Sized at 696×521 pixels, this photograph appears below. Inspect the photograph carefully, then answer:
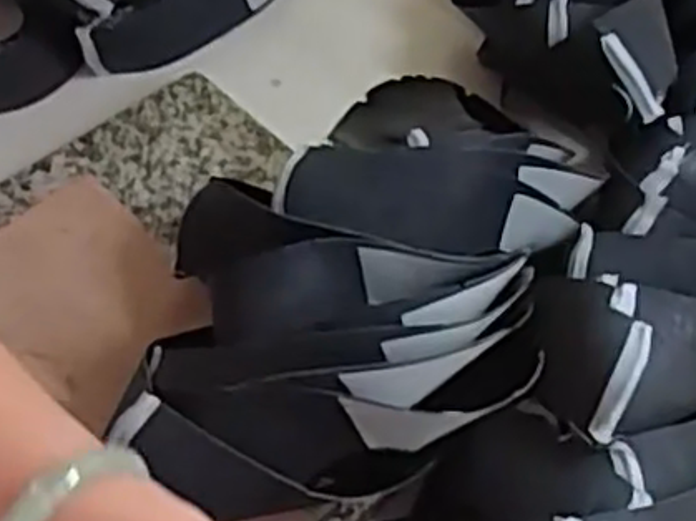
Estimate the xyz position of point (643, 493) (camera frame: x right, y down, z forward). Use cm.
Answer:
(16.1, 12.7, 56.9)

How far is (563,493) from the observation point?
0.575 meters

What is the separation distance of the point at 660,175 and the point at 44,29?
0.527 metres

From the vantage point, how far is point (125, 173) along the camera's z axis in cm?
82.2

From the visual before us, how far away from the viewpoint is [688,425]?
0.608 metres

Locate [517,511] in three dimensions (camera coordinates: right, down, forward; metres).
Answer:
(0.093, 0.137, 0.578)

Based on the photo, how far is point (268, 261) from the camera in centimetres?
62.4

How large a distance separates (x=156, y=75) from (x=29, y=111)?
0.350 feet

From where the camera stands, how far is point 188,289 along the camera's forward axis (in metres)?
0.752

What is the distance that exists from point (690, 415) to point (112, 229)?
0.432 meters

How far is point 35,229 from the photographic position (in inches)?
31.16

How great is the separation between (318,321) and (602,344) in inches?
6.38

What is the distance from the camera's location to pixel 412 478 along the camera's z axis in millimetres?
614

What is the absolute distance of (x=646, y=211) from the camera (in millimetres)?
677

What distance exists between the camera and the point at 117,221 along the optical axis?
2.614ft

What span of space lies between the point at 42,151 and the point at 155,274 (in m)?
0.160

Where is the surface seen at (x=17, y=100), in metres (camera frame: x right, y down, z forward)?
(-0.270, -0.134, 0.885)

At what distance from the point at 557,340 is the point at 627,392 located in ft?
0.194
